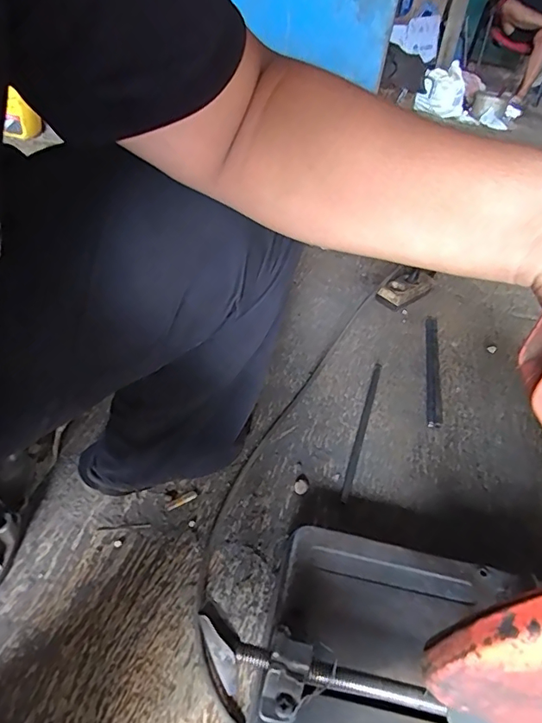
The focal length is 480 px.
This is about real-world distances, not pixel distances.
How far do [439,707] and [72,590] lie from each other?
1.308ft

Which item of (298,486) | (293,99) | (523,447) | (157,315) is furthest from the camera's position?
(523,447)

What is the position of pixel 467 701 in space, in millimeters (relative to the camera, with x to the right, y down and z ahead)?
(92, 158, 225)

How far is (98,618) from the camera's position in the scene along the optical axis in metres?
0.544

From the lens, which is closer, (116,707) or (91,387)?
(91,387)

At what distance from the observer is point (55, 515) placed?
627 millimetres

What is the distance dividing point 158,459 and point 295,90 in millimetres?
399

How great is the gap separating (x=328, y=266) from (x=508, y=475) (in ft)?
2.011

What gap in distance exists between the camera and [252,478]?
0.698 m

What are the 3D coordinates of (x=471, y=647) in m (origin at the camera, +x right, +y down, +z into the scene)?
(0.089, 0.127, 0.214)

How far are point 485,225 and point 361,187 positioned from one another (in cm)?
7.0

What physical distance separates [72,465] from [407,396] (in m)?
0.536

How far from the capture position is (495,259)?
23.1 centimetres

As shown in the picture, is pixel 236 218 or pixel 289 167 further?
pixel 236 218

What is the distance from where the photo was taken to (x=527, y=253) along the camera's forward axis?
8.61 inches

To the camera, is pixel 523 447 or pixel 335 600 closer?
pixel 335 600

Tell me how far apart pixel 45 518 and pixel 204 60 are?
0.569m

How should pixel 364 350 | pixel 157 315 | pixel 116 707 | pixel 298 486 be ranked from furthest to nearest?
pixel 364 350 → pixel 298 486 → pixel 116 707 → pixel 157 315

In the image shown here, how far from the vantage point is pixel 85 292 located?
1.267 feet

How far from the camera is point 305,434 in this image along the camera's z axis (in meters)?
0.763

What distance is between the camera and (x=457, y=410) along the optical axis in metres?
0.819

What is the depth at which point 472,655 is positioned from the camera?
0.698ft

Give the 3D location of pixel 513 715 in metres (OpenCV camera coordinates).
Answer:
(0.111, 0.161, 0.219)
